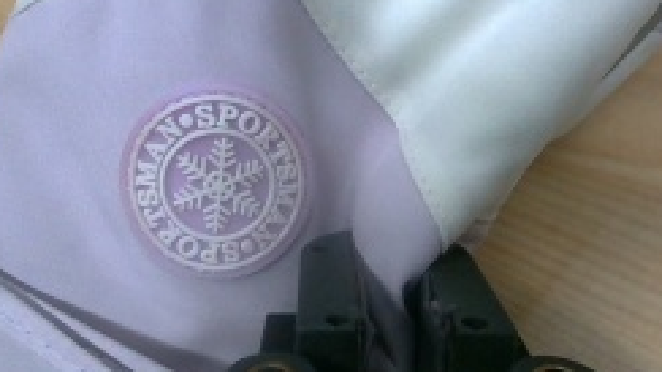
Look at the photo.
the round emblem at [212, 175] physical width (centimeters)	2.9
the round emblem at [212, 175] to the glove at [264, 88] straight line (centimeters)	1.6
